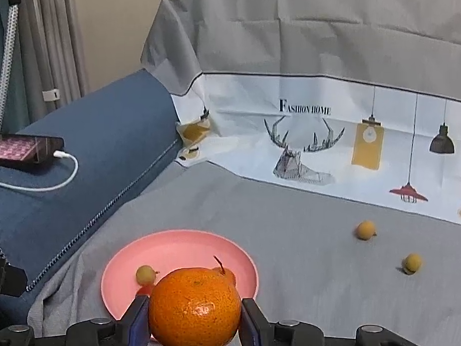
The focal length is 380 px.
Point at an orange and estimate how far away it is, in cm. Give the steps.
Pixel: (195, 306)
Opposite edges: (149, 312), (240, 312)
Span in the image = 240 − 149 = 91 px
True span ≈ 3.2 cm
Distance from the camera = focal length × true span / span in the image = 380 × 3.2 / 91 = 13.4 cm
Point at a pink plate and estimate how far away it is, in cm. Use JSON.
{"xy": [167, 251], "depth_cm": 53.4}
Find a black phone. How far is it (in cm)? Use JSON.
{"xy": [22, 152], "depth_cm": 47.1}
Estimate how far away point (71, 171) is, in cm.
50.5
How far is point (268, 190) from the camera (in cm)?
68.1
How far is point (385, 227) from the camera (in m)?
0.570
